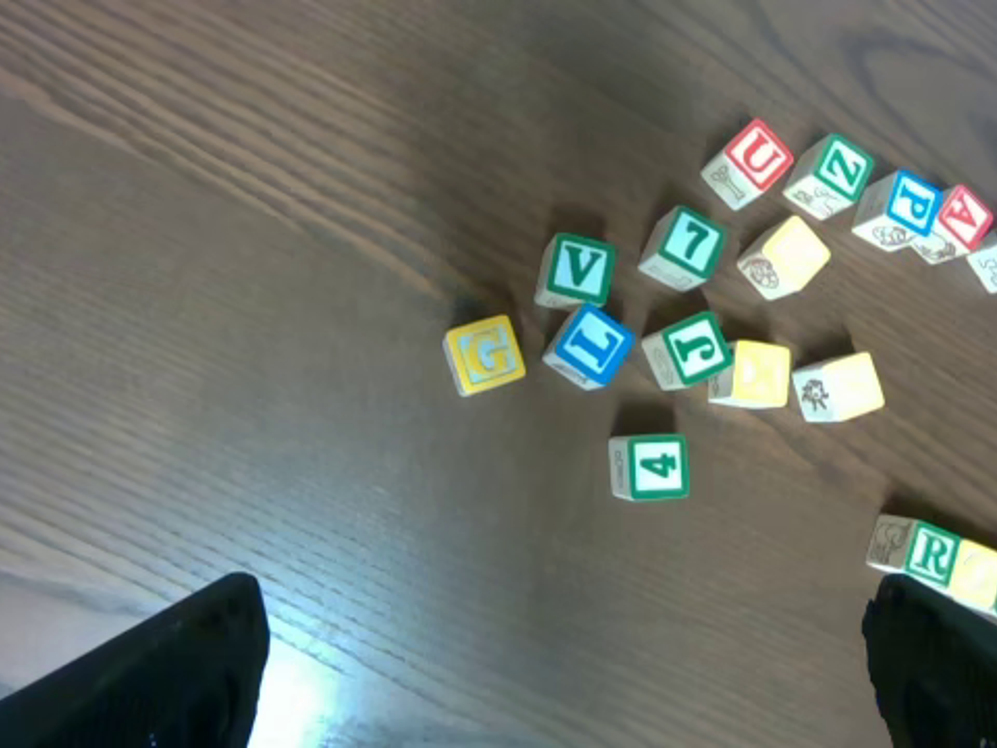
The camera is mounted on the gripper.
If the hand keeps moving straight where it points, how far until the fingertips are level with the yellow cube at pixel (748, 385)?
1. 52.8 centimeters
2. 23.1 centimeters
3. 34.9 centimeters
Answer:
2
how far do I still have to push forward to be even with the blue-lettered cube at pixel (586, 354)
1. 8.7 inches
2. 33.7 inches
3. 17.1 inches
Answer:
1
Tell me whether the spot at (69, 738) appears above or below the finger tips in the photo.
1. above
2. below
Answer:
2
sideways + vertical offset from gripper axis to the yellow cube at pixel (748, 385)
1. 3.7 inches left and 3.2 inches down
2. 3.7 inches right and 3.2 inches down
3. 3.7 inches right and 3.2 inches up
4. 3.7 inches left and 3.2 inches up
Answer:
2
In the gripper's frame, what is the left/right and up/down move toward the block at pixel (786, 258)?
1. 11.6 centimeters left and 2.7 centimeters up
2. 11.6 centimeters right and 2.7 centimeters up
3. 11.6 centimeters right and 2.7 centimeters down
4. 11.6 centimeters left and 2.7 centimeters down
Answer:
3
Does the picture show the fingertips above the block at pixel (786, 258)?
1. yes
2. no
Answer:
2
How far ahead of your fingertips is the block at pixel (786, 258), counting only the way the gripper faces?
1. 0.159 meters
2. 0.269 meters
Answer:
2
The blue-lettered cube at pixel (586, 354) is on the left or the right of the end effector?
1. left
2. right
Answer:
2
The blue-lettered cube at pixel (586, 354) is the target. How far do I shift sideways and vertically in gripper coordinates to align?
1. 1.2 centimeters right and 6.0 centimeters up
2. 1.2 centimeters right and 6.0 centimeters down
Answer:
2
